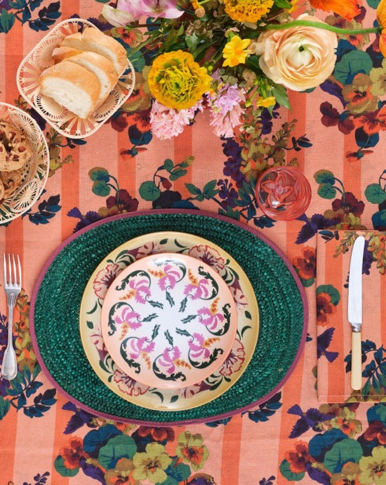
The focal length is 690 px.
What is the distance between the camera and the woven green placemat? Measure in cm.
107.8 cm

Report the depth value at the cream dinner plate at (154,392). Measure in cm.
109.8 cm

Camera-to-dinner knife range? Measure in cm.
109.0 cm

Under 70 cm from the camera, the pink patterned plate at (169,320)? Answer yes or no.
no

